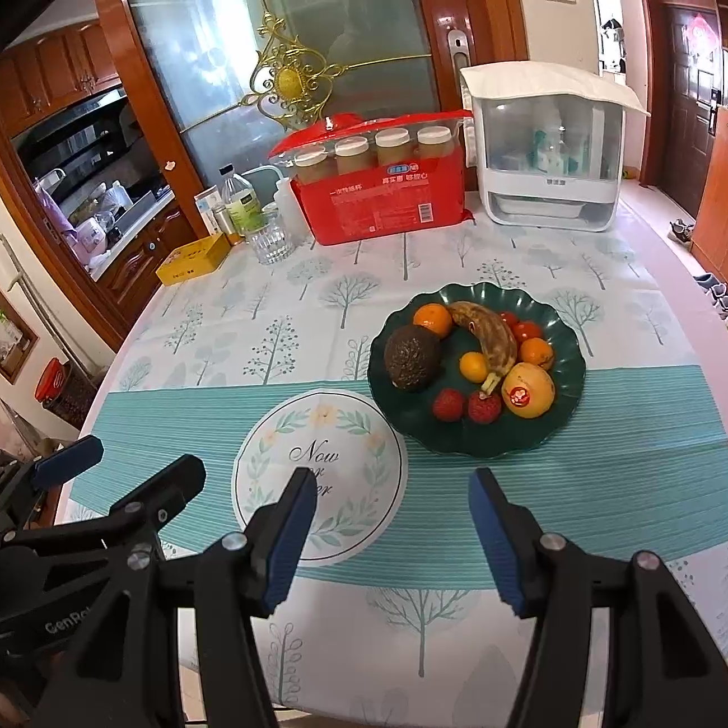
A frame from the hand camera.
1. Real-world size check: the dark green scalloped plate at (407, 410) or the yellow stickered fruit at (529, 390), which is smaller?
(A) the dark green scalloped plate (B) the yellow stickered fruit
B
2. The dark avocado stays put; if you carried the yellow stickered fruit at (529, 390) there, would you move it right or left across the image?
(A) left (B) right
A
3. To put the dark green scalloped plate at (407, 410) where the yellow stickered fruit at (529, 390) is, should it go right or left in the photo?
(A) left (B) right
B
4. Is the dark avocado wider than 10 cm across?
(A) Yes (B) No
B
